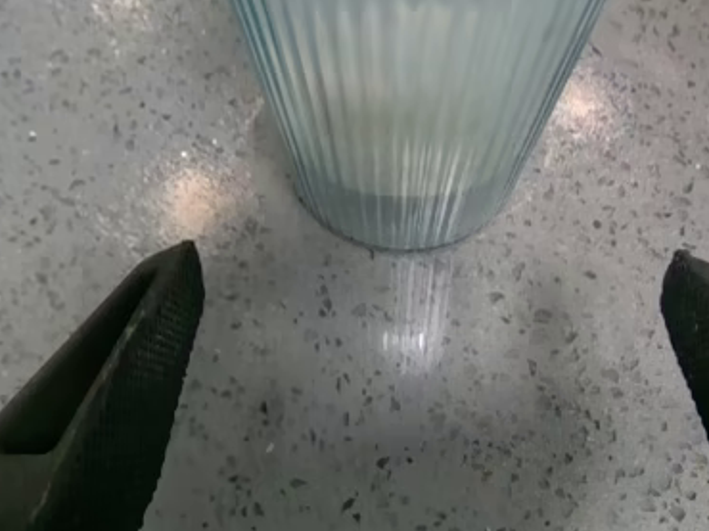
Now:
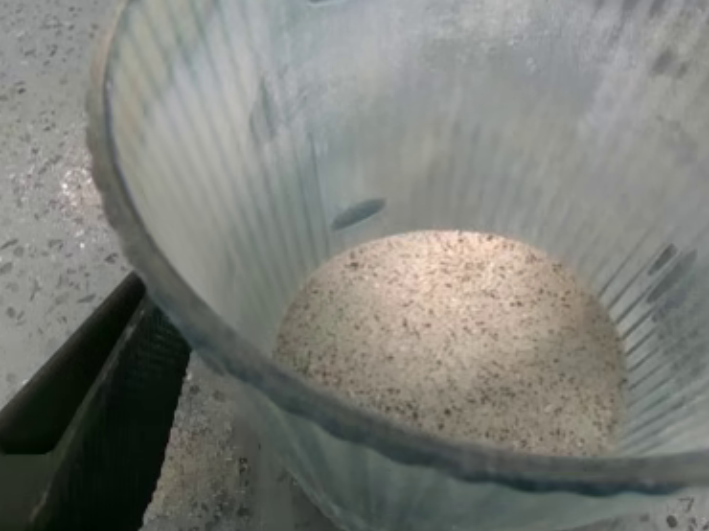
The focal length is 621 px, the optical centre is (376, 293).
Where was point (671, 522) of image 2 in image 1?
[597, 226]
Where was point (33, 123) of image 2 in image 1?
out of view
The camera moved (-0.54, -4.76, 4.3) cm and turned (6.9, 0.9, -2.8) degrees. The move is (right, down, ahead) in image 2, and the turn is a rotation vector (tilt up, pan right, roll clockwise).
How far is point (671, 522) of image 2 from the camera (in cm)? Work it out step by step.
Match in image 1: (597, 226)
Lens distortion: small
Corrected for the turn = (597, 226) rotated by (-6.9, -0.9, 2.8) degrees = (586, 312)
Parallax in y = 312 − 522 = -210 px
Pixels from centre = 312 − 293 = 19 px
Depth = (focal length × move down − pixels from centre × move ahead) ÷ parallax = (621 × (-4.76) − 19 × 4.3) ÷ (-210) = (-2955.96 − 81.7) ÷ (-210) = -3037.66 ÷ (-210) = 14.5 cm
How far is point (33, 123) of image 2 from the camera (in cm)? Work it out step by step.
Match in image 1: out of view, so can't triangulate
Estimated depth ≈ 19.7 cm
